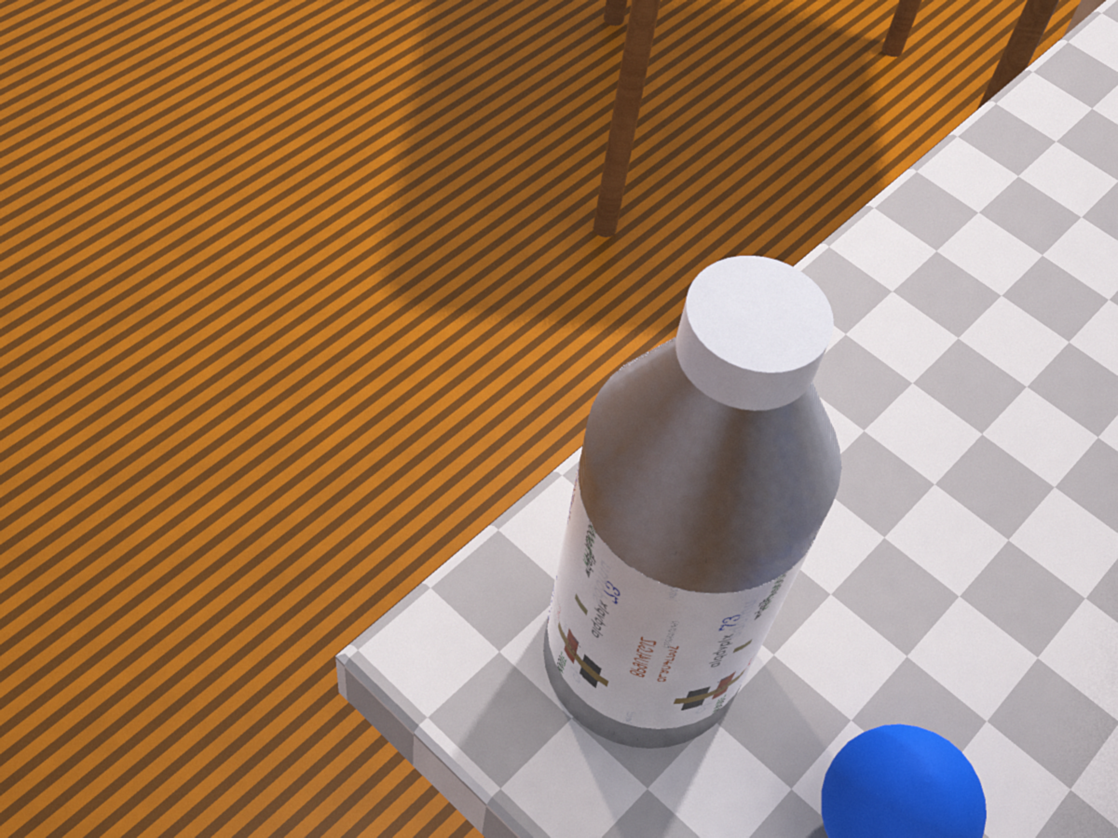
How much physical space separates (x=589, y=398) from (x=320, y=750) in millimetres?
475

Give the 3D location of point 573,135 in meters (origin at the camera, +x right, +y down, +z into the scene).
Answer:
(0.018, -0.353, 1.706)

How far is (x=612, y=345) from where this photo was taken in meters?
1.524

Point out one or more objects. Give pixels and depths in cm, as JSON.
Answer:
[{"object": "bottle", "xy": [693, 507], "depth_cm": 29.4}]

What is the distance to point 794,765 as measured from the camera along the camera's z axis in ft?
1.286

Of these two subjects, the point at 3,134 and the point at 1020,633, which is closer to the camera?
the point at 1020,633

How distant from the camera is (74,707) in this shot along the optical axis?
4.039ft

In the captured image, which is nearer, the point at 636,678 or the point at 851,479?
the point at 636,678

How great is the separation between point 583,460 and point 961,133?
1.007 ft

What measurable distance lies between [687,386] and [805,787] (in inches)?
6.19

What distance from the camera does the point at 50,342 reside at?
145.4 cm

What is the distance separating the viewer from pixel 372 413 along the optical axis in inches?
56.74

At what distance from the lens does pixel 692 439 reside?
0.944 ft

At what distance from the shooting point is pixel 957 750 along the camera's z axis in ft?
1.183

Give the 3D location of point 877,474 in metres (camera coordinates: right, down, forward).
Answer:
(0.105, 0.018, 0.452)

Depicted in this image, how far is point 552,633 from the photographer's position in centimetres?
38.2

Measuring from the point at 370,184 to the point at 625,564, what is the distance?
1.369m

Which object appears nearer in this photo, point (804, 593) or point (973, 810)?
point (973, 810)
